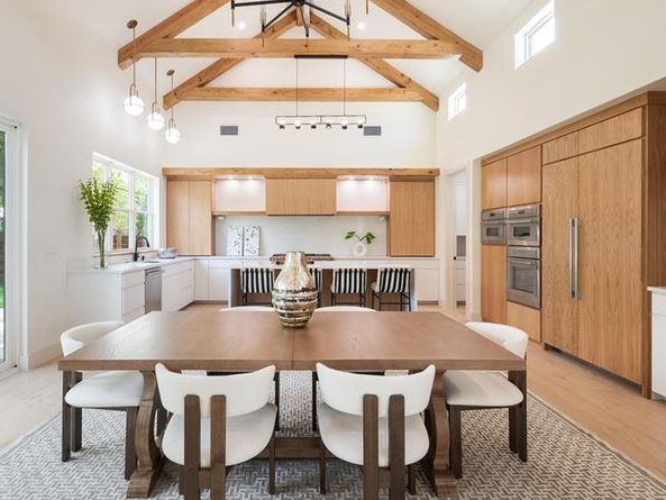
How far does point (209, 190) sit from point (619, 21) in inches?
231

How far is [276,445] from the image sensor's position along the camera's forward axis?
6.80 ft

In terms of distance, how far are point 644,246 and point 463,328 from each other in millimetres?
1911

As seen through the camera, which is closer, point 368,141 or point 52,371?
point 52,371

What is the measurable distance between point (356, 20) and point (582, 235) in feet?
13.4

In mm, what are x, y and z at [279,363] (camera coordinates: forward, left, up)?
(1681, 234, -472)

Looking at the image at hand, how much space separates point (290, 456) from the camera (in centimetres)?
203

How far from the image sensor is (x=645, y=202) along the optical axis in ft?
10.7

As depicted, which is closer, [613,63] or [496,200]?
[613,63]

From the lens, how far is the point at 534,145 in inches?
183

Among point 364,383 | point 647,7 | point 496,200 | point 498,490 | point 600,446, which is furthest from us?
point 496,200

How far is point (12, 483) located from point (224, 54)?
196 inches

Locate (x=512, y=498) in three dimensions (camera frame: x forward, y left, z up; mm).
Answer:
(1964, -815, -1144)

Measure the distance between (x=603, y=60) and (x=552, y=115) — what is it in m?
0.70

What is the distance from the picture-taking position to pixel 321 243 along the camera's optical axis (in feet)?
25.2

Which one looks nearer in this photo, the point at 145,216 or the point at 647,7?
the point at 647,7

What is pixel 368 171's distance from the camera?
23.6ft

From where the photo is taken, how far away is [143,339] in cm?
195

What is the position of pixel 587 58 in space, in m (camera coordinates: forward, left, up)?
(3.57, -2.10, 1.59)

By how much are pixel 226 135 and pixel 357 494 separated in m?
6.51

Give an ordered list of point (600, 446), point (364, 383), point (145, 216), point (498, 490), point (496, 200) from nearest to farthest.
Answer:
point (364, 383) → point (498, 490) → point (600, 446) → point (496, 200) → point (145, 216)

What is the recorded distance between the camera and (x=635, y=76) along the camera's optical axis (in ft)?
10.2

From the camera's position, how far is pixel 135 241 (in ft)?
19.6
